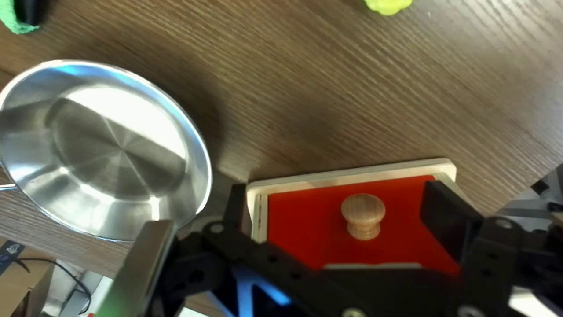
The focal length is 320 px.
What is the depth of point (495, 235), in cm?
10.8
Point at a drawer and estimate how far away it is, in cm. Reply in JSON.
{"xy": [314, 222], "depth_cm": 20.4}
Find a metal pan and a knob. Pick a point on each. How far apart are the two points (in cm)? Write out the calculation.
Metal pan: at (114, 149), depth: about 23.1 cm
Knob: at (363, 214), depth: about 18.7 cm
Gap in the image plane: about 17.2 cm
Depth gap = 23.1 - 18.7 = 4.4 cm
Total distance = sqrt(gap in the image plane^2 + depth gap^2) = sqrt(17.2^2 + 4.4^2) = 17.8 cm
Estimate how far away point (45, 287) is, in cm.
134.2
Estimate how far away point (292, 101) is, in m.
0.213
